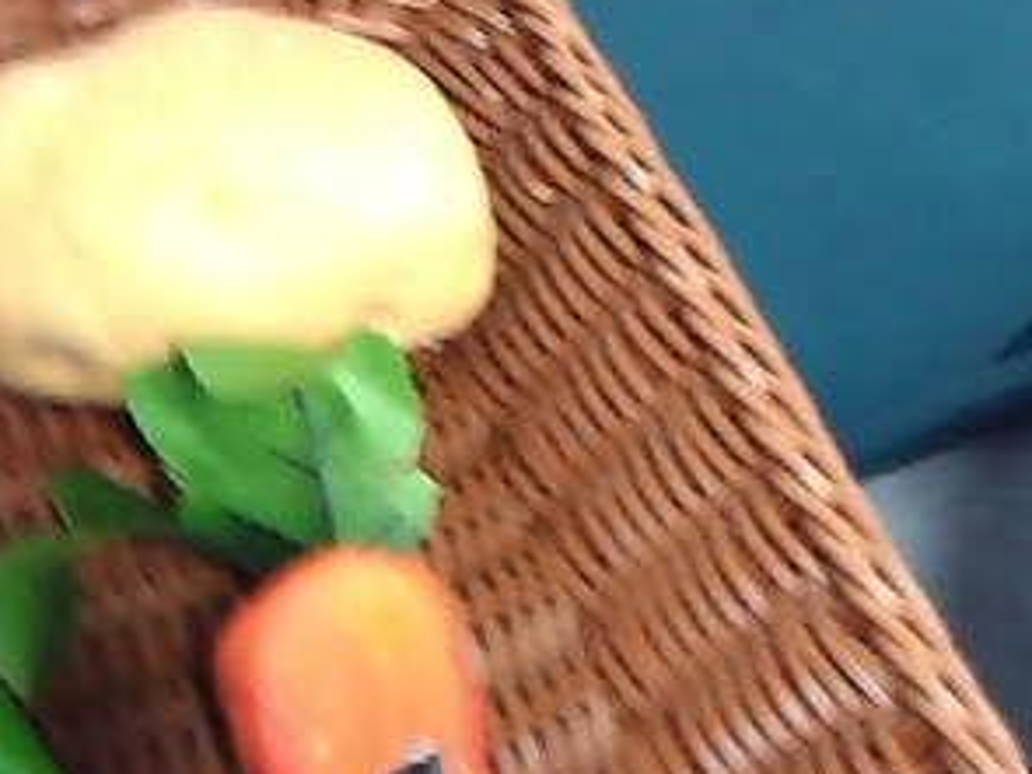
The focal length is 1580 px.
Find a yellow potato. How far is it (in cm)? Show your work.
Location: (201, 176)
Opposite edges: (161, 17), (218, 337)
Size in pixels = √((218 - 161)² + (337 - 17)²) = 325 px
Actual size ≈ 5.5 cm
Distance = focal length · actual size / size in pixels = 1580 · 5.5 / 325 = 26.7 cm
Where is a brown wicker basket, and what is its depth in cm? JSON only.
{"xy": [760, 772], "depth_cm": 27.4}
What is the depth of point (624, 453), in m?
0.292
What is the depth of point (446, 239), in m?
0.270
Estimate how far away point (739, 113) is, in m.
0.394
